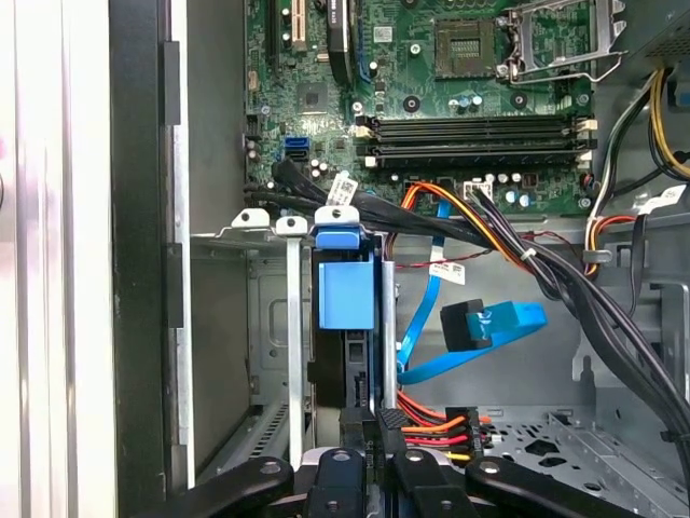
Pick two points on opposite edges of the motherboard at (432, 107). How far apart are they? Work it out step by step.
Physical span ≈ 24.3 cm
Opposite edges: (247, 107), (592, 107)
Apparent span = 592 - 247 = 345 px
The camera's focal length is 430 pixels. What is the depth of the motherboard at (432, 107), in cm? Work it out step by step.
Depth = focal length * physical span / apparent span = 430 * 24.3 / 345 = 30.3 cm
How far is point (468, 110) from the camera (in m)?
0.300
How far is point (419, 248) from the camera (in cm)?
31.3
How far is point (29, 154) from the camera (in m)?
0.343
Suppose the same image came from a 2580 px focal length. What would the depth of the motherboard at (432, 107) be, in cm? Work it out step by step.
Depth = focal length * physical span / apparent span = 2580 * 24.3 / 345 = 181.7 cm
